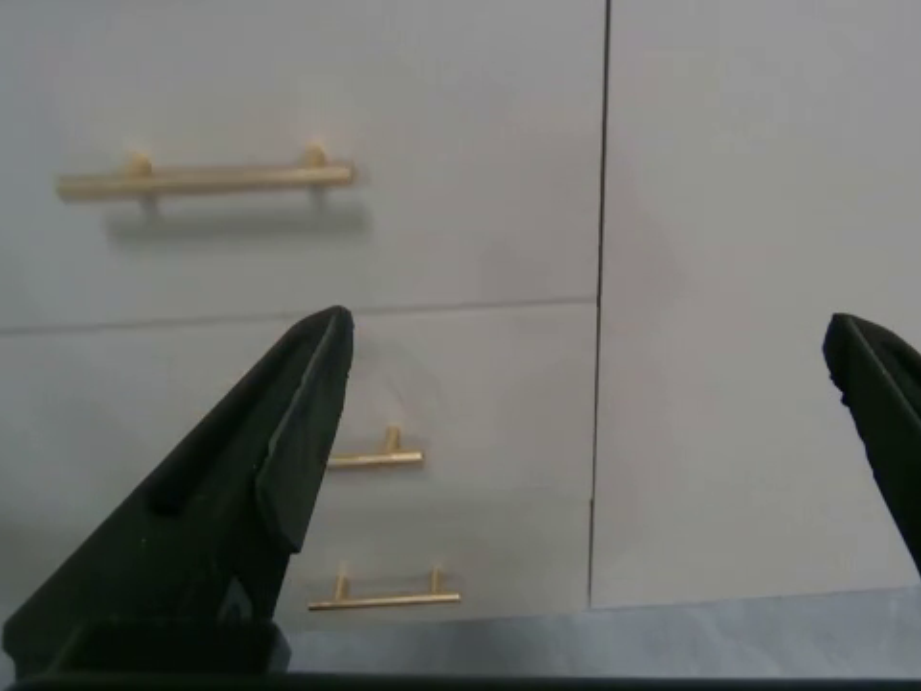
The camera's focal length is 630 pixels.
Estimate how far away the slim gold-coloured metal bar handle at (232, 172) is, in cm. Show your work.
True size ≈ 14.1 cm
Opposite edges: (58, 182), (351, 166)
Size in pixels = √((351 − 58)² + (182 − 166)²) = 293 px
Depth = focal length × true size / size in pixels = 630 × 14.1 / 293 = 30.3 cm
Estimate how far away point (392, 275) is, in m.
0.381
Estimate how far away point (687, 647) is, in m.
0.751
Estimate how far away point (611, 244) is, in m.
0.378
